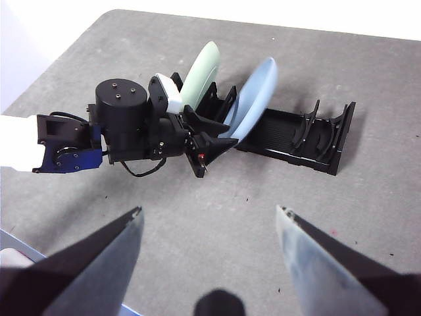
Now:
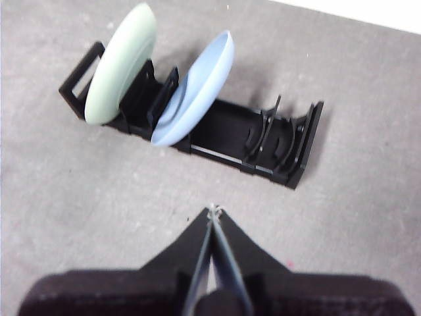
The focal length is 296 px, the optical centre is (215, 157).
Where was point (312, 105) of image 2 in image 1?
[346, 104]
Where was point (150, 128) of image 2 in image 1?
[216, 132]
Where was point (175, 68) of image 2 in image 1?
[233, 86]
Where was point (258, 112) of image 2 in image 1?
[302, 115]
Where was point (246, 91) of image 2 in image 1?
[291, 102]
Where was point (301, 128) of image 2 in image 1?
[338, 125]
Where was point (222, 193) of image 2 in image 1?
[274, 179]
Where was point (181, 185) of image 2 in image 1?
[240, 175]
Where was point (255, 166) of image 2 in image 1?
[300, 157]
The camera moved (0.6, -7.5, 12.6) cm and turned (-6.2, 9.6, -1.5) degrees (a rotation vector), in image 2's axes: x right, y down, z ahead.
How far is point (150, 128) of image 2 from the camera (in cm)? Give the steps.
Match in image 1: (216, 132)
Lens distortion: small
With the camera's turn undone = (216, 132) rotated by (6.2, -9.6, 1.5) degrees = (167, 98)
Parallax in y = 98 − 128 = -30 px
Pixels from centre = 98 − 157 = -59 px
Depth = (focal length × move down − pixels from centre × move ahead) / parallax = (296 × (-7.5) − (-59) × 12.6) / (-30) = (-2220 − (-743.4)) / (-30) = -1476.6 / (-30) = 49.2 cm
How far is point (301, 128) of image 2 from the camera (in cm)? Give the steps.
Match in image 1: (338, 125)
Lens distortion: small
With the camera's turn undone = (338, 125) rotated by (6.2, -9.6, 1.5) degrees = (286, 97)
Parallax in y = 97 − 128 = -31 px
Pixels from centre = 97 − 157 = -60 px
Depth = (focal length × move down − pixels from centre × move ahead) / parallax = (296 × (-7.5) − (-60) × 12.6) / (-31) = (-2220 − (-756)) / (-31) = -1464 / (-31) = 47.2 cm
